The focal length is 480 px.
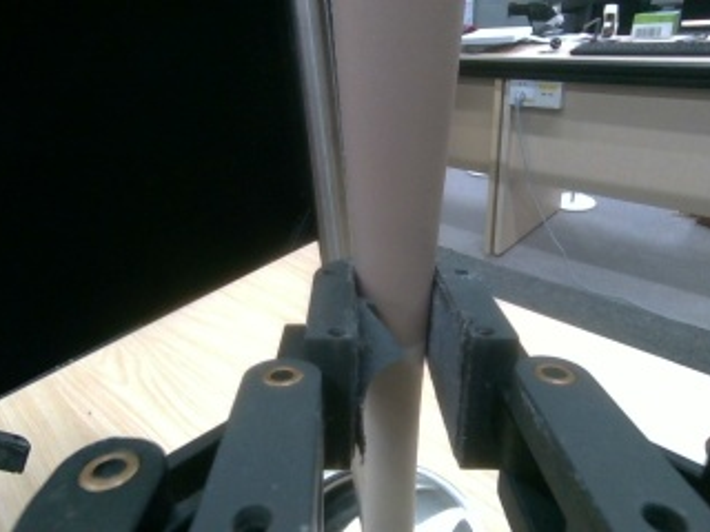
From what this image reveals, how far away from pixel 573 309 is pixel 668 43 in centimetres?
95.3

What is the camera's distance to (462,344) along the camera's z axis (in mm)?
75

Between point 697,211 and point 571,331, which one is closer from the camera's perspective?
point 571,331

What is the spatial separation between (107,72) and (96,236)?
24.2 centimetres

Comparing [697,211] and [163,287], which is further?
[697,211]

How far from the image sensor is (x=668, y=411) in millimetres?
415

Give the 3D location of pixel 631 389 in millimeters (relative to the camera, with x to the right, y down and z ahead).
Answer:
(252, 112, 442)

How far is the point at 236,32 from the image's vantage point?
783 mm

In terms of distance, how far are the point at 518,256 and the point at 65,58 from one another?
1941 mm

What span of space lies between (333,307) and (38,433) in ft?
1.574

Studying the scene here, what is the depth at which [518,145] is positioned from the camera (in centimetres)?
190.3

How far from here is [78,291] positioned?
740 mm

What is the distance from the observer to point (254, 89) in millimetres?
831

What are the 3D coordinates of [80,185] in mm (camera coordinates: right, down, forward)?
(-403, -119, 700)

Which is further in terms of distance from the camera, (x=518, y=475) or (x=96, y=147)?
(x=96, y=147)

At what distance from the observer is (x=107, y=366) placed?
0.513 meters

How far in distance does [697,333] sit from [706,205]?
0.449 meters

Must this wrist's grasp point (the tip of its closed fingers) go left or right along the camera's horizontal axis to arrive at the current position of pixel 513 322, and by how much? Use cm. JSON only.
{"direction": "right", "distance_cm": 16.8}

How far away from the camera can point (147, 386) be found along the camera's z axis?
0.481 metres

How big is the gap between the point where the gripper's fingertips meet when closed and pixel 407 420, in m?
0.031

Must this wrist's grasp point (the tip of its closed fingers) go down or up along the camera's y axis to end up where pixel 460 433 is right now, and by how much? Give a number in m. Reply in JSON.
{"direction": "down", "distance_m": 0.021}

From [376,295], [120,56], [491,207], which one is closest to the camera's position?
[376,295]

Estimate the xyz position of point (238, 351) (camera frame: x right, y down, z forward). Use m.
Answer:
(-0.126, 0.093, 0.522)

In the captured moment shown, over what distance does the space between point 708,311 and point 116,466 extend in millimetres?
2176

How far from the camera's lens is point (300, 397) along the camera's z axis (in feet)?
0.209

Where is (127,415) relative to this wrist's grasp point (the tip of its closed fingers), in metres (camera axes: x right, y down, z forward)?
(-0.221, 0.135, 0.337)

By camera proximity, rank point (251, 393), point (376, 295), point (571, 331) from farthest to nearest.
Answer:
point (571, 331) → point (376, 295) → point (251, 393)
